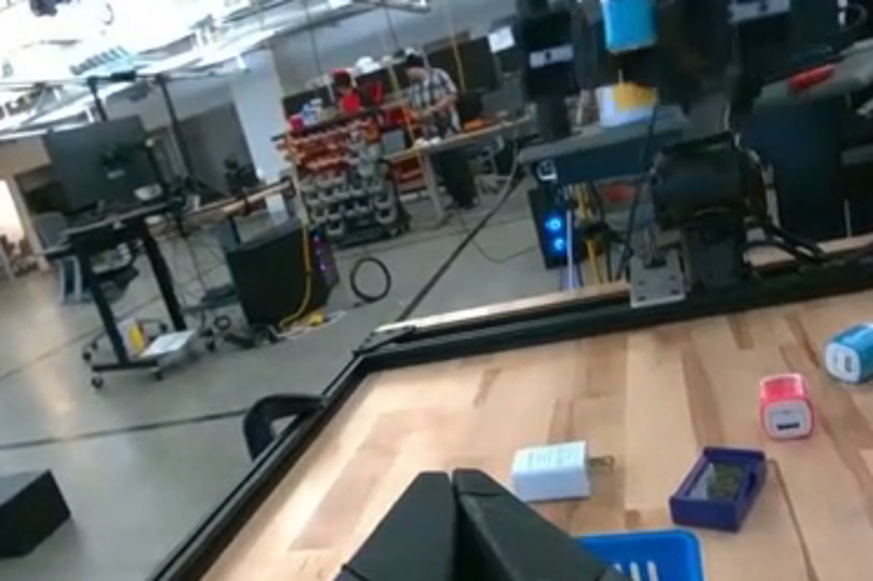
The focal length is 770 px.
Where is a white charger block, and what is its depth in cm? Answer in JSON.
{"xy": [549, 469], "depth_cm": 47.7}
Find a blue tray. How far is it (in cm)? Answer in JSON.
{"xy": [652, 556], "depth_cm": 31.5}
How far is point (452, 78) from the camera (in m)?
4.946
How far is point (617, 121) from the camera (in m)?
1.052
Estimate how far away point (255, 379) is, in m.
3.759
